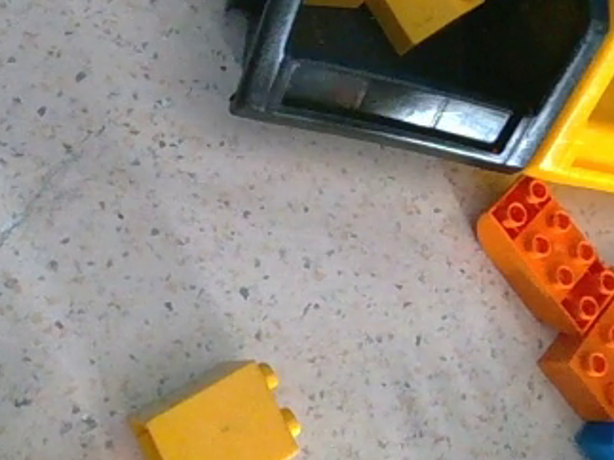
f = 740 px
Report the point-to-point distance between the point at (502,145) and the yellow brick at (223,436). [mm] 148
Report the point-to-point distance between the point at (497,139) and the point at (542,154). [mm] 19
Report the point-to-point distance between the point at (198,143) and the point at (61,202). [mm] 54
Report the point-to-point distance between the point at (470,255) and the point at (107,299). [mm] 148
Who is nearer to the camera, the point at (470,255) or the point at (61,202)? point at (61,202)
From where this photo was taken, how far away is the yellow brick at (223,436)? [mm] 226
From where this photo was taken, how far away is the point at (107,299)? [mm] 250
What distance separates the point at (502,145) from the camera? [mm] 282
